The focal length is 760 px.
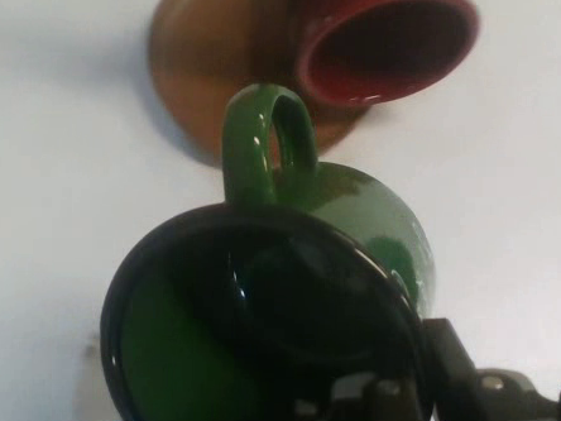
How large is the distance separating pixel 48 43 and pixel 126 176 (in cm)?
10.2

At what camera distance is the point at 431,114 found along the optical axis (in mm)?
478

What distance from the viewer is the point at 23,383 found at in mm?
422

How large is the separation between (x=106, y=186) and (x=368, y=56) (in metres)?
0.17

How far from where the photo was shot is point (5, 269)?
0.44 meters

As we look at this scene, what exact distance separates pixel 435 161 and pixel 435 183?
1.5 centimetres

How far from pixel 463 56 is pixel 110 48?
0.708 ft

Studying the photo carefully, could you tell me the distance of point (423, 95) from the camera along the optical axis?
0.48 metres

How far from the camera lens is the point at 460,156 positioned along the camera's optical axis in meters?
0.47

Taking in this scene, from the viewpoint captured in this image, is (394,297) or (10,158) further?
(10,158)

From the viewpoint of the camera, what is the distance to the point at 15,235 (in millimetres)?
446

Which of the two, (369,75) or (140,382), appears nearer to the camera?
(140,382)

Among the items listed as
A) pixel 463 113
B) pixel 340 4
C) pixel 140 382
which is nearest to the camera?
pixel 140 382

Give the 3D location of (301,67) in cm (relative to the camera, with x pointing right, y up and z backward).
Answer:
(1.1, 7.5, -40.2)

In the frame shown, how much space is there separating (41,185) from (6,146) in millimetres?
33

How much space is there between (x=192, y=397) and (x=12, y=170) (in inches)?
11.60

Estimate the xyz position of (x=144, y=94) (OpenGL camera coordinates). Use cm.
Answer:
(-8.4, 7.2, -47.6)

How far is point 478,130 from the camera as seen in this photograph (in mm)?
476

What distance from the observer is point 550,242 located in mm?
455

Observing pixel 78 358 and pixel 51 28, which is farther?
pixel 51 28

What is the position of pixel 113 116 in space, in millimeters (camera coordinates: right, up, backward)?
(-102, 57, -470)

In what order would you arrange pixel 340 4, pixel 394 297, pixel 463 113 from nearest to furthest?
pixel 394 297
pixel 340 4
pixel 463 113

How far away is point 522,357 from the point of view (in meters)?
0.43
